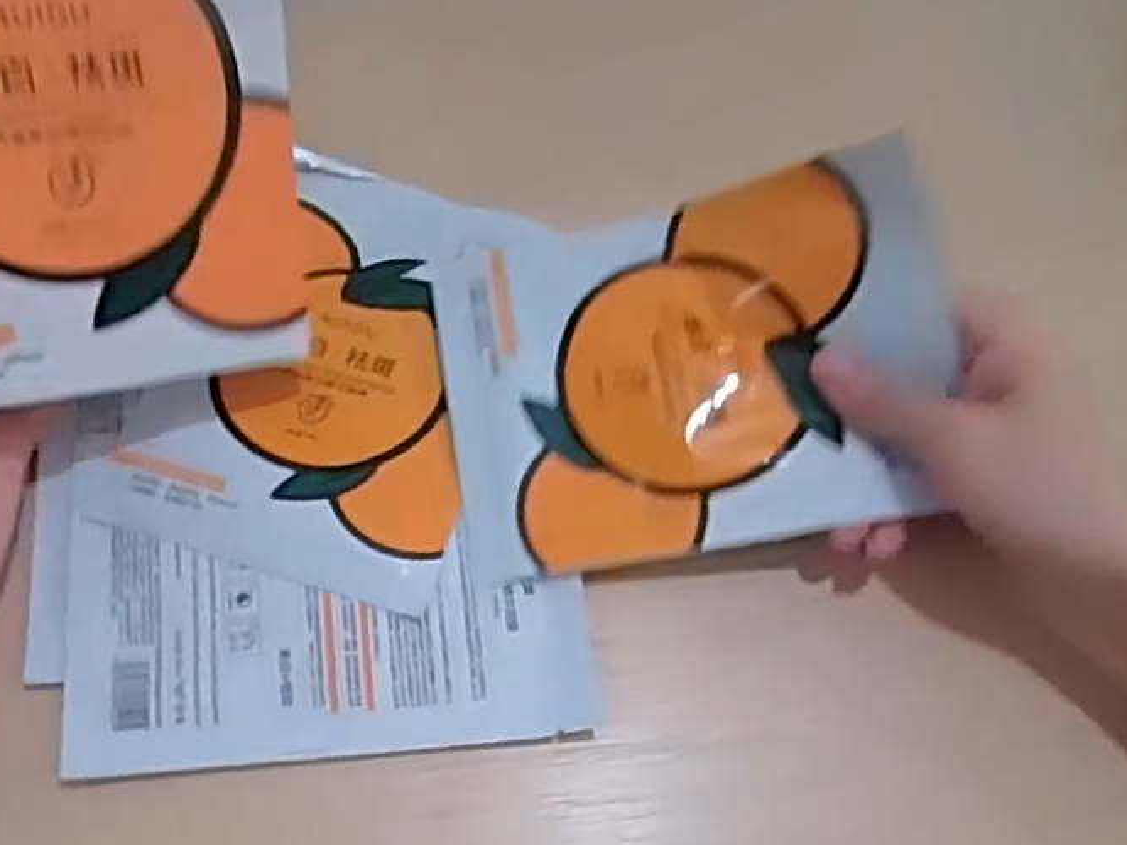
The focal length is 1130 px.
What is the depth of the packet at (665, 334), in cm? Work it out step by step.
Endpoints: (449, 411), (956, 317)
Physical span ≈ 17.9 cm
Span in the image = √((956 - 449)² + (411 - 317)²) = 516 px
Depth = focal length · physical span / span in the image = 1130 · 17.9 / 516 = 39.2 cm
